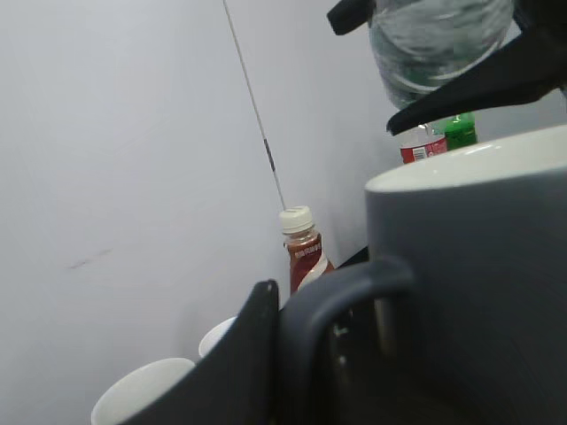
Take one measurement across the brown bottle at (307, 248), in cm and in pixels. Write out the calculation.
Real size: about 3.5 cm
Opposite edges: (287, 251), (322, 246)
Size in pixels = sqrt((322 - 287)^2 + (251 - 246)^2) = 35 px
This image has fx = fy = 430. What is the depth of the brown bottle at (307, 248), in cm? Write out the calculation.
Distance = focal length * real size / size in pixels = 430 * 3.5 / 35 = 43.0 cm
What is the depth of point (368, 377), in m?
0.068
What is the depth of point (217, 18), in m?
0.569
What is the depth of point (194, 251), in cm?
52.0
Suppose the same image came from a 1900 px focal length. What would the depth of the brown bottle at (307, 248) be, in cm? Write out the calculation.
Distance = focal length * real size / size in pixels = 1900 * 3.5 / 35 = 190.0 cm
